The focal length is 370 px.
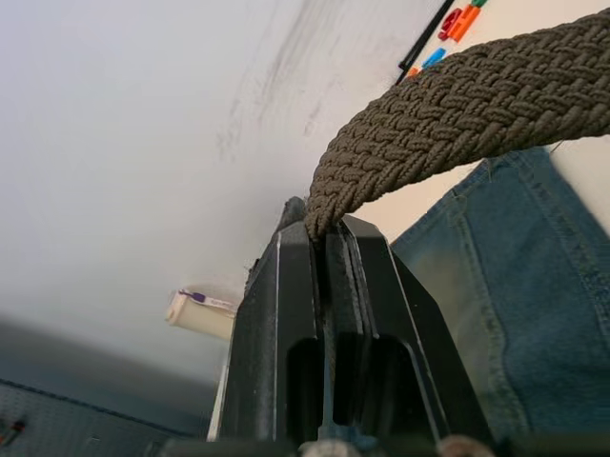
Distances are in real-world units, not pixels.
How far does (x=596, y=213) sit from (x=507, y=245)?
0.188ft

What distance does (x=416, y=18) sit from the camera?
57.2cm

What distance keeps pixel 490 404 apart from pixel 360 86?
53.0 centimetres

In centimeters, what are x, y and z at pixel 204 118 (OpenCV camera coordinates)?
(-17.1, -18.7, 66.3)

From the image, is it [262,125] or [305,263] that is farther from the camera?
[262,125]

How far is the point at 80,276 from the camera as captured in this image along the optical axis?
851 millimetres

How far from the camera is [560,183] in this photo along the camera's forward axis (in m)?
0.235

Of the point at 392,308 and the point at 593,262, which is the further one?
the point at 593,262

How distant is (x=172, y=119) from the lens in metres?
0.666

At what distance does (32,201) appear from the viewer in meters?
0.773

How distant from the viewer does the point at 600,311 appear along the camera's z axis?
0.180 metres

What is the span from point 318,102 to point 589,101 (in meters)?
0.606

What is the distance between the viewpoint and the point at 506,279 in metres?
0.245

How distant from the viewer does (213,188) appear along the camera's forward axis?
0.736 meters

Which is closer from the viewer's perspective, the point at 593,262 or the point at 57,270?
the point at 593,262

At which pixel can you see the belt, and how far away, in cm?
(448, 106), 7.1 cm

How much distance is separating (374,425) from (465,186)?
1.013 feet

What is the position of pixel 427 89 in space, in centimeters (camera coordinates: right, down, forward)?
(2.5, -2.7, 7.4)
